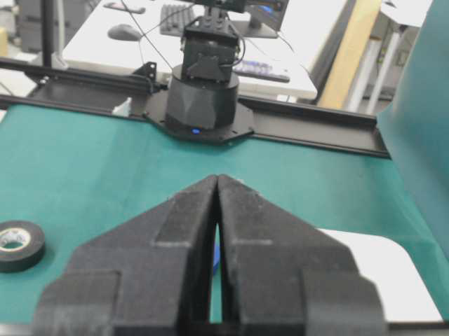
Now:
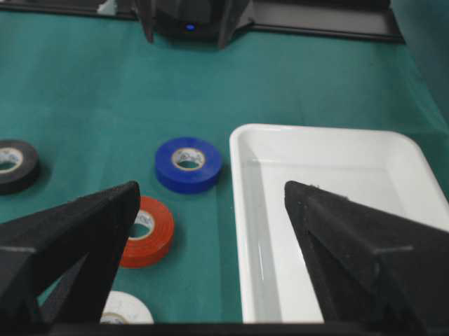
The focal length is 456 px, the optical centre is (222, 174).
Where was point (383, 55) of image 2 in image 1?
[371, 168]
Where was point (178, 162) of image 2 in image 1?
hidden
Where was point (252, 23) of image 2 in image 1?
[252, 132]
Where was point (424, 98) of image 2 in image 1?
[411, 209]
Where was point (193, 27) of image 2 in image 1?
[198, 131]
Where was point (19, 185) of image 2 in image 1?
[24, 265]
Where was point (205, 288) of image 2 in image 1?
out of view
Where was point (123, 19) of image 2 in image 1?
[134, 120]
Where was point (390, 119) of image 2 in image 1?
[379, 226]
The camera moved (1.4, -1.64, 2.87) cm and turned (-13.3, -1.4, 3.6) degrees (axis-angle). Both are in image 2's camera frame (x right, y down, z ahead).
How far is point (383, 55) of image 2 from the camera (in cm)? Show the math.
Same point in image 1: (371, 168)
Lens distortion: small
With the camera's turn undone = (371, 168) rotated by (13.3, 1.4, -3.6) degrees = (385, 49)
Parallax in y = 49 - 55 = -6 px, too small to triangulate
Depth by eye ≈ 74.7 cm
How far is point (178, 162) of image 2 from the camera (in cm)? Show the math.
Same point in image 1: hidden, so can't triangulate
Depth by eye ≈ 50.5 cm
